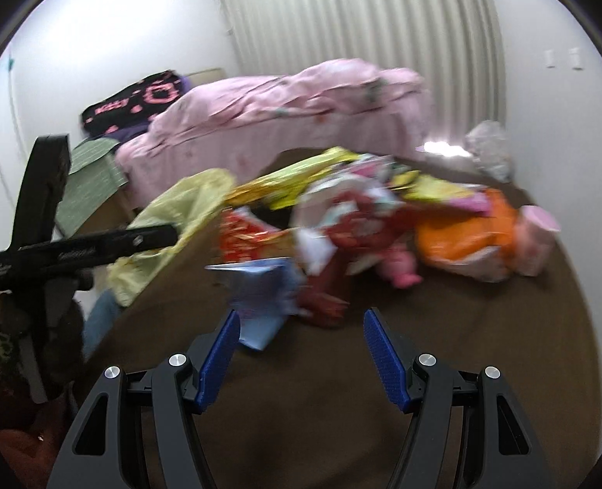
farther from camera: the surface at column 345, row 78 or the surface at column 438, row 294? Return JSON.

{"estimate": "surface at column 345, row 78"}

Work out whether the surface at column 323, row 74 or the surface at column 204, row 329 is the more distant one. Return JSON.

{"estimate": "surface at column 323, row 74"}

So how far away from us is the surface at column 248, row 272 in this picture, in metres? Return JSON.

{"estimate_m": 0.148}

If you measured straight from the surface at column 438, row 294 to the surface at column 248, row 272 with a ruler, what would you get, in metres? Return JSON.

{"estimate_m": 0.163}

